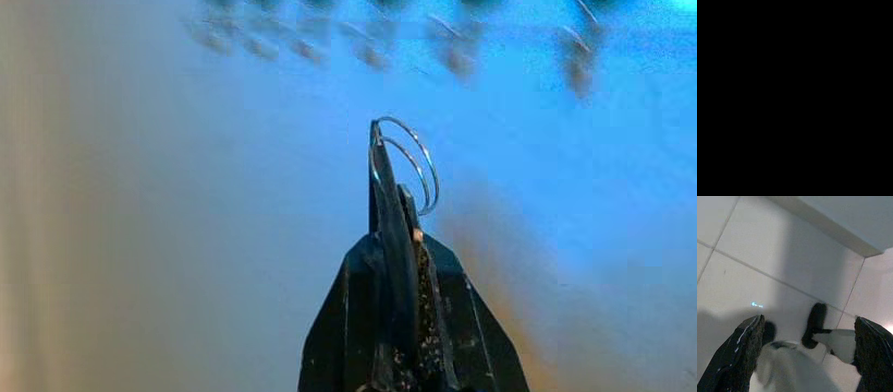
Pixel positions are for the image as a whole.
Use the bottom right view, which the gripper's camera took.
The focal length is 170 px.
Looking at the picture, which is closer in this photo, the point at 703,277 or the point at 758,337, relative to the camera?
the point at 758,337

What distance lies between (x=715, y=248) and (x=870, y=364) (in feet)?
2.012

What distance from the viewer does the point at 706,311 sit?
0.562 metres

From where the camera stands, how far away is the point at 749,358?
0.086 meters

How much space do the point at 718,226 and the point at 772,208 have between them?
0.701 ft

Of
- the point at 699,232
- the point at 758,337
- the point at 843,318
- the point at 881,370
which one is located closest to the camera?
the point at 881,370

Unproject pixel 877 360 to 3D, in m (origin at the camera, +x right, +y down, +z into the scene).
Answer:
(0.040, 0.033, 0.083)

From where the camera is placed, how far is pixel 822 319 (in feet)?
2.239

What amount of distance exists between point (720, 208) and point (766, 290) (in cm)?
33.5

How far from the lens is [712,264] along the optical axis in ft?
1.873

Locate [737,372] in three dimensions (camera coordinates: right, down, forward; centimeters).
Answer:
(-2.5, 3.5, 7.2)

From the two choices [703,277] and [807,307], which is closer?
[703,277]

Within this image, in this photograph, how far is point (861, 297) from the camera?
75.7cm

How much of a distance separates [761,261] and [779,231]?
13.7 cm

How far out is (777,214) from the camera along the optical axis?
0.638m

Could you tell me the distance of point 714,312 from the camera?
56.9 centimetres

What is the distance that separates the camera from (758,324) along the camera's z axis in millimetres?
104
